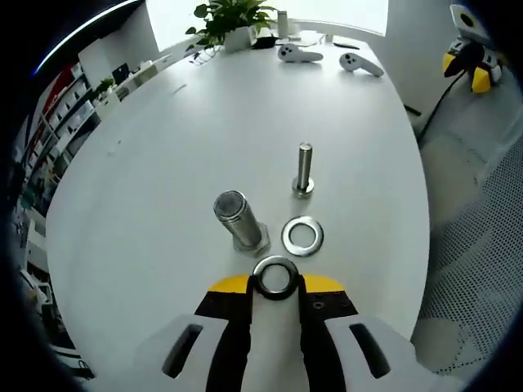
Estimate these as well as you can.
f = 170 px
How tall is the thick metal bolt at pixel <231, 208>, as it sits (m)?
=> 0.067
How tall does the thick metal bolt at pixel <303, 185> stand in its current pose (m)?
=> 0.061
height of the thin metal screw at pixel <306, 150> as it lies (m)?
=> 0.061
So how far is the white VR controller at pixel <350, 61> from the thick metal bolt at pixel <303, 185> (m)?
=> 0.444
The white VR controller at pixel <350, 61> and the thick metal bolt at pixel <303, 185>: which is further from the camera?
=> white VR controller
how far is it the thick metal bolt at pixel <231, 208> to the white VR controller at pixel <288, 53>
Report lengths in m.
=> 0.510
